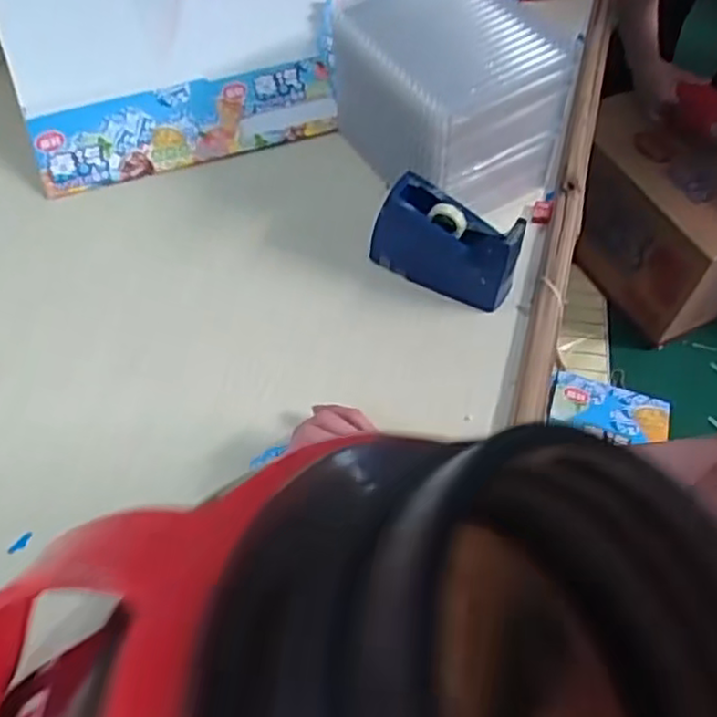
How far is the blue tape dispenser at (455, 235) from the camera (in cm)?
64.2
